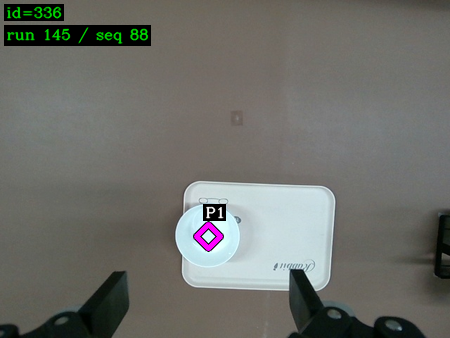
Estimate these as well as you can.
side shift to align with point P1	left 2.8 centimetres
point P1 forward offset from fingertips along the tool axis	37.4 centimetres
